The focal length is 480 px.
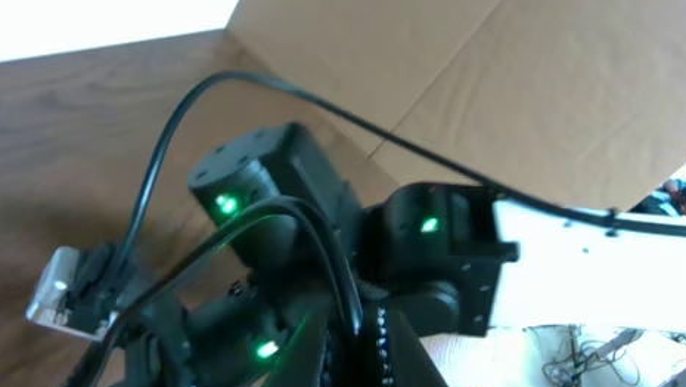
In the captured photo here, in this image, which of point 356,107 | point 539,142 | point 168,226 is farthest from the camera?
point 356,107

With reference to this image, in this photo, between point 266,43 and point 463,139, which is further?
point 266,43

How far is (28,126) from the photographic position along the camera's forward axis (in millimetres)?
565

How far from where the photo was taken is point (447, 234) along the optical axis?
0.847 feet

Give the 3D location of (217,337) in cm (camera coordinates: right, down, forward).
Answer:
(-6.9, 7.9, 27.1)

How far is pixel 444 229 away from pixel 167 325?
6.39 inches

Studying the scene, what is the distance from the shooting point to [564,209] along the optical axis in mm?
268

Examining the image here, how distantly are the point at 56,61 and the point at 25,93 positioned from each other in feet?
0.289

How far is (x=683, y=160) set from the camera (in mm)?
762

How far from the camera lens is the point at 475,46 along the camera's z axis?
2.670ft

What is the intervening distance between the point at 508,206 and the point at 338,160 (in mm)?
651

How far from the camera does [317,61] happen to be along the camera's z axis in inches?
37.26

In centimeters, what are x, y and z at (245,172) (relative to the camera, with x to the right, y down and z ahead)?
(-4.8, -1.1, 23.8)

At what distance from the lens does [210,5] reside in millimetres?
893

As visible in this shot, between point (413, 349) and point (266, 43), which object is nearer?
point (413, 349)

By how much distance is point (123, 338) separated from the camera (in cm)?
28.1

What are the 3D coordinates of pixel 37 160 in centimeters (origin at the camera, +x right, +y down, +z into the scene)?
(-34.3, -3.8, 54.3)

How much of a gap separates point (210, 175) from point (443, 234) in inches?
5.02

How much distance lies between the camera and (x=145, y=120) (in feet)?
2.243

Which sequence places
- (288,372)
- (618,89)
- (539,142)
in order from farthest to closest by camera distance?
(539,142) → (618,89) → (288,372)

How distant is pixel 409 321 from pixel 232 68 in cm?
77.1

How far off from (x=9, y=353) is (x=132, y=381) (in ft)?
0.777

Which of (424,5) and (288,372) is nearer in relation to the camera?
(288,372)
